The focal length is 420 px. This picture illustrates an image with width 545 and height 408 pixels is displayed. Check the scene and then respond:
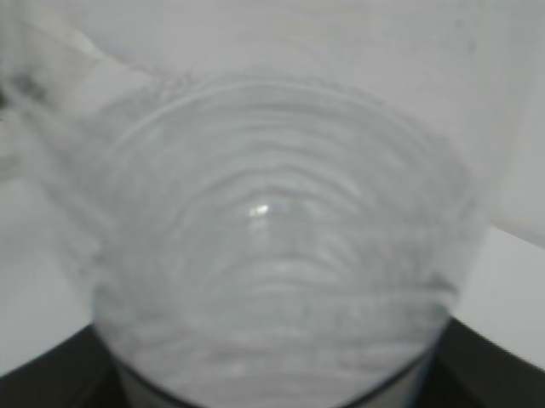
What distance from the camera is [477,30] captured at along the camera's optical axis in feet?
1.055

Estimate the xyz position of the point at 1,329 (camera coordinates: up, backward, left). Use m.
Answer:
(-0.089, -0.267, 0.173)

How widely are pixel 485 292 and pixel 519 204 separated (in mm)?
99

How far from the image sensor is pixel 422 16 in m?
0.342

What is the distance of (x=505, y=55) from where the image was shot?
12.56 inches

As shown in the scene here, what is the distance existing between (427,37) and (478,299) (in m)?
0.213

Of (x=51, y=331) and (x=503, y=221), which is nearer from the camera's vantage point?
(x=51, y=331)

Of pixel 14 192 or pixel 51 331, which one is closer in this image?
pixel 51 331

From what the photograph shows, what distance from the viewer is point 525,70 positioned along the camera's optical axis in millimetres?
316

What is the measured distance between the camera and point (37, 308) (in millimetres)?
279

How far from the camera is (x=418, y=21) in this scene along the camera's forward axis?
346 millimetres

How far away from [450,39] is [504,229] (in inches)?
7.18

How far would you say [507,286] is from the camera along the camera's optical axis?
0.328 m

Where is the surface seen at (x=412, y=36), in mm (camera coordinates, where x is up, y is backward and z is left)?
(129, -357, -117)

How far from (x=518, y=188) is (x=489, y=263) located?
0.073 meters

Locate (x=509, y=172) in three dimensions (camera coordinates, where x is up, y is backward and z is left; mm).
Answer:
(14, -362, -202)

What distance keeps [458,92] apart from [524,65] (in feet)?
0.175

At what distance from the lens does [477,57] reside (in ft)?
1.089

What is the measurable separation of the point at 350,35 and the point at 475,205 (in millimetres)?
196

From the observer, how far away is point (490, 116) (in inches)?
13.78
